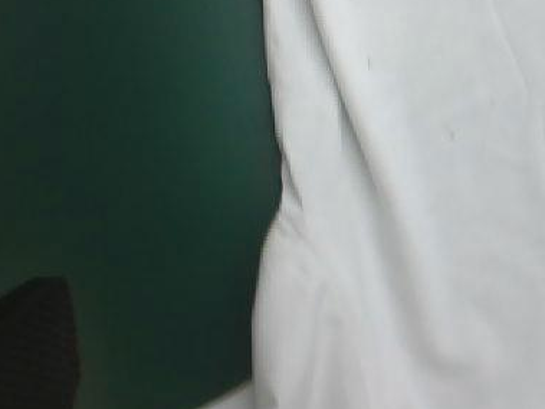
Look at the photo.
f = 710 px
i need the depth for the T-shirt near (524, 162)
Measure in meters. Around 0.326 meters.
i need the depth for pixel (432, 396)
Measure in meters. Around 0.323 meters.
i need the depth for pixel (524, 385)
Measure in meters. Around 0.322 meters.
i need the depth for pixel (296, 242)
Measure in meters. Around 0.327 meters.
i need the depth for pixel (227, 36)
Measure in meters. Around 0.332 meters.
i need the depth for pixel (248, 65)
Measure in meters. Around 0.331 meters.
